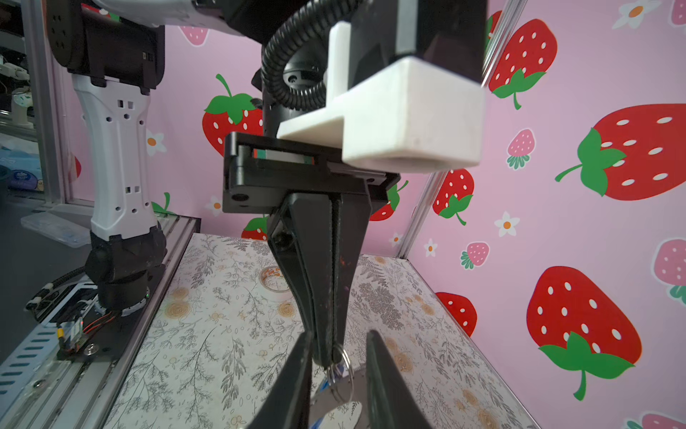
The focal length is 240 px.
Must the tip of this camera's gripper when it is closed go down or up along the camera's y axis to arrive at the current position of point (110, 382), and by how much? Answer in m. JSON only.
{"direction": "down", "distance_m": 0.169}

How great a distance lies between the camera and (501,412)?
472mm

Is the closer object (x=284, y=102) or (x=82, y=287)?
(x=284, y=102)

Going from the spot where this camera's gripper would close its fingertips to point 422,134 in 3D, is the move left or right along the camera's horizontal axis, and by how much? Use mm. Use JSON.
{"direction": "right", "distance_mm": 21}

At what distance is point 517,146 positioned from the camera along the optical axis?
2.069 ft

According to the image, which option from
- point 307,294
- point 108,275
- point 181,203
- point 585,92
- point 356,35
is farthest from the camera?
point 181,203

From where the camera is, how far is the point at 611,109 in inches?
18.78

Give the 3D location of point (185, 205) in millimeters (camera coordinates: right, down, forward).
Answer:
(-442, -9, 690)

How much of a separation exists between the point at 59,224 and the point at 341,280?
0.69 meters

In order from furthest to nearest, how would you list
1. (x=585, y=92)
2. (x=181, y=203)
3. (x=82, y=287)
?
(x=181, y=203)
(x=585, y=92)
(x=82, y=287)

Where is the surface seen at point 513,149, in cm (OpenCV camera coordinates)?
(46.6, -14.9, 63.9)

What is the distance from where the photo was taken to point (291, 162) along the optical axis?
0.12 metres

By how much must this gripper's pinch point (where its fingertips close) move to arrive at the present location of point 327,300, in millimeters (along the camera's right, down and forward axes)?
(-4, -9, 22)

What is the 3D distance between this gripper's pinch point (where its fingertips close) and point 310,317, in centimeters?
3.9

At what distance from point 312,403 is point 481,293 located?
2.238 ft

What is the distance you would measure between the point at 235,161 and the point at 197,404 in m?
0.38

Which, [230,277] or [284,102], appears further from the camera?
[230,277]

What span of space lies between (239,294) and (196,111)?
1.434ft

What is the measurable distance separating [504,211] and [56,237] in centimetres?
101.8

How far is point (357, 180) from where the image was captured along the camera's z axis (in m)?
0.13

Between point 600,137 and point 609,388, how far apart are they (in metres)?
0.44

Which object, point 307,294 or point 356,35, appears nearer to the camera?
point 356,35

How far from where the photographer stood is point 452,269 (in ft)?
2.47

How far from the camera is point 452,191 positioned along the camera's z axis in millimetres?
800

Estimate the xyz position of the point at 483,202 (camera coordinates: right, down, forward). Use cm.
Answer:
(41.7, -1.7, 69.5)

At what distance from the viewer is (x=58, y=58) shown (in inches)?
10.00

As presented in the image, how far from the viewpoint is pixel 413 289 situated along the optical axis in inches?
29.48
